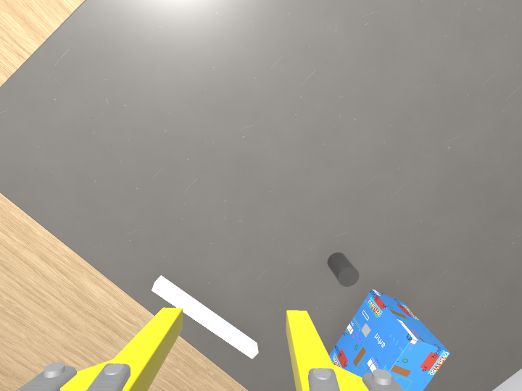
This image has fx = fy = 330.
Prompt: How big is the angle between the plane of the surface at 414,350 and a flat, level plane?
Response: 0 degrees

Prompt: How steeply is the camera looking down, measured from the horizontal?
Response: 73 degrees

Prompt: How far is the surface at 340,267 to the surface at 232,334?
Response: 180 mm

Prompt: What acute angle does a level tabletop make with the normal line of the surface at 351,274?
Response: 90 degrees

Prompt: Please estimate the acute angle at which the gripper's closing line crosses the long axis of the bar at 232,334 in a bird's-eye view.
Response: 42 degrees

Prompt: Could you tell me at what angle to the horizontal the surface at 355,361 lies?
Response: 90 degrees

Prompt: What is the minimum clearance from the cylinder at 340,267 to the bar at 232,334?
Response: 160 mm

